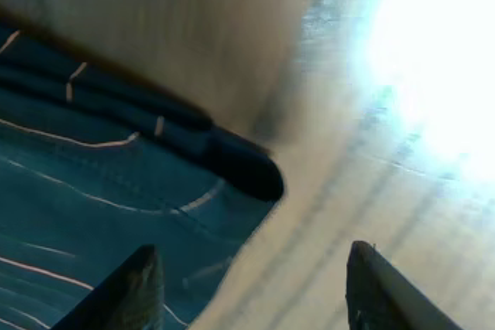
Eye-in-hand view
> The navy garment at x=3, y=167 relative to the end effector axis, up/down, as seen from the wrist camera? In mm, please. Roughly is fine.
5 millimeters up
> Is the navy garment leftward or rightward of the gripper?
left
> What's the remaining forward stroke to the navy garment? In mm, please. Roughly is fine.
34 millimeters
